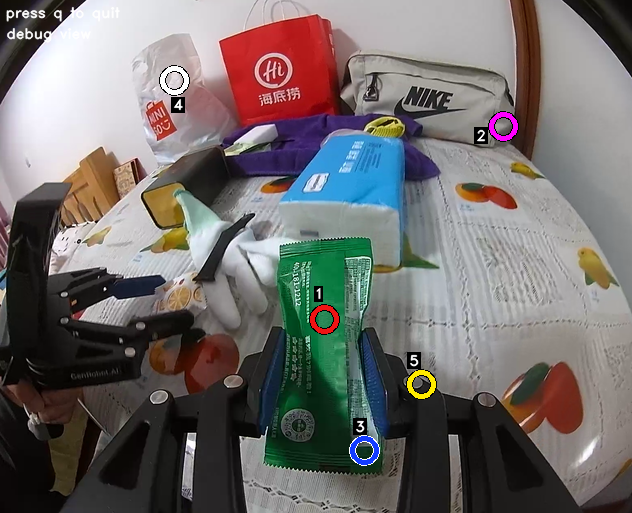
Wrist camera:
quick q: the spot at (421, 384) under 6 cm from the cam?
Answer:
nope
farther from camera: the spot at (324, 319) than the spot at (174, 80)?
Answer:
nope
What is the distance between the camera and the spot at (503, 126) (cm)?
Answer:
Approximately 35.8 cm.
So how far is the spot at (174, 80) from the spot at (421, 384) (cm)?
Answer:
I get 64.0 cm.
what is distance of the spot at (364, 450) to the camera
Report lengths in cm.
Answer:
Roughly 8.1 cm from the viewpoint.
